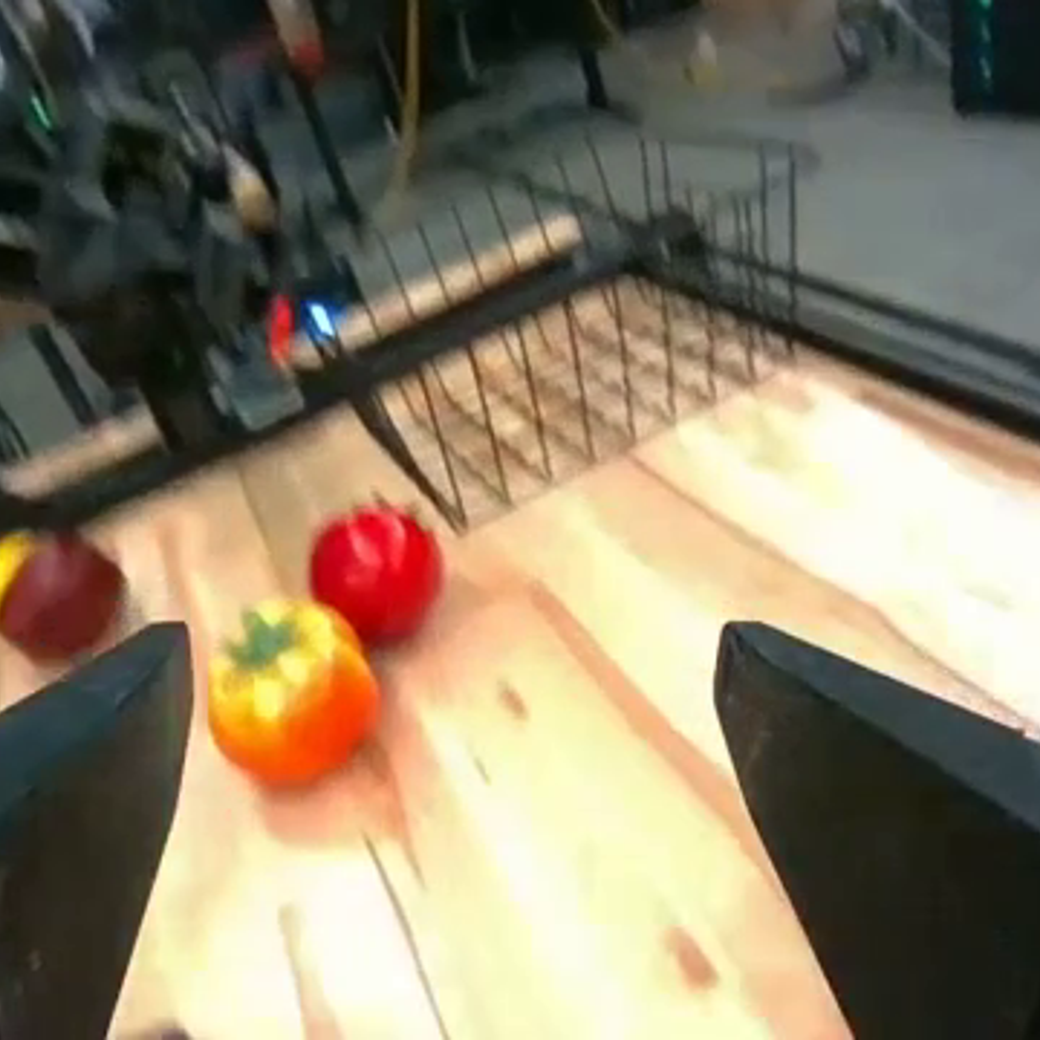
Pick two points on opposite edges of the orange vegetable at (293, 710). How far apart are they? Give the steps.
Real size ≈ 7.7 cm
Opposite edges: (293, 602), (293, 784)
Size in pixels = 784 − 602 = 182 px
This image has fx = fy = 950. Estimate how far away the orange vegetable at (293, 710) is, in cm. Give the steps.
Distance = focal length × real size / size in pixels = 950 × 7.7 / 182 = 40.2 cm
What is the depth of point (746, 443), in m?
0.515
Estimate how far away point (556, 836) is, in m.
0.349
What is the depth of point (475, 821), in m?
0.368
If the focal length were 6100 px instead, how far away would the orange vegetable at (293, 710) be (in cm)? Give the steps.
Distance = focal length × real size / size in pixels = 6100 × 7.7 / 182 = 258.1 cm
